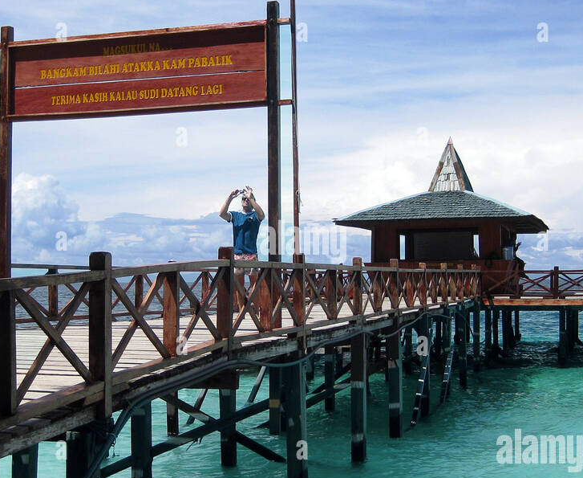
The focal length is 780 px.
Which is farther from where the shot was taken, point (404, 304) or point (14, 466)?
point (404, 304)

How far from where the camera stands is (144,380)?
6.95 m

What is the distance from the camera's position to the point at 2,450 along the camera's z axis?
5.03m

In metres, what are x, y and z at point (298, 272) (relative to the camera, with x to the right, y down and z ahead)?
(0.10, 0.47, 10.84)

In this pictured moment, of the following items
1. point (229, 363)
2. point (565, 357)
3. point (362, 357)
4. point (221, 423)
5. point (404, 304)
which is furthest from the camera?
point (565, 357)

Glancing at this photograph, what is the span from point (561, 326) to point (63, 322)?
76.4 ft

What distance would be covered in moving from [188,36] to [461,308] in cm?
1389

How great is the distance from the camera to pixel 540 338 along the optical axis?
4028 cm

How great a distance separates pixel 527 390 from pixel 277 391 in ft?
33.7

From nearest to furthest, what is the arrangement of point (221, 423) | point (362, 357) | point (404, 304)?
point (221, 423), point (362, 357), point (404, 304)

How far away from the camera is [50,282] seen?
234 inches

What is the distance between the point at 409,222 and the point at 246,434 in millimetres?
12587

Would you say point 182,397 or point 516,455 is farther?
point 182,397

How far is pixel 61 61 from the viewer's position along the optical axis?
11387 millimetres

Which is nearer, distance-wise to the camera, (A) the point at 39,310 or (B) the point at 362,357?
(A) the point at 39,310

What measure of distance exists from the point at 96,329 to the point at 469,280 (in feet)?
65.3

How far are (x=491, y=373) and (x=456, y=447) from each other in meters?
10.7

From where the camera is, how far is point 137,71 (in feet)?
36.2

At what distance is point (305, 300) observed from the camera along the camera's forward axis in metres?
10.7

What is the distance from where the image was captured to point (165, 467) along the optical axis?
517 inches

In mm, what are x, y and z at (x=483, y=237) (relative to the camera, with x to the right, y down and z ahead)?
(6521, -45, 26538)

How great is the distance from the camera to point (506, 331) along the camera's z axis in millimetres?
30400

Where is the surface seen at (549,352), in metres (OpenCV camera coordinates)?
(10.50, 4.60, 31.43)
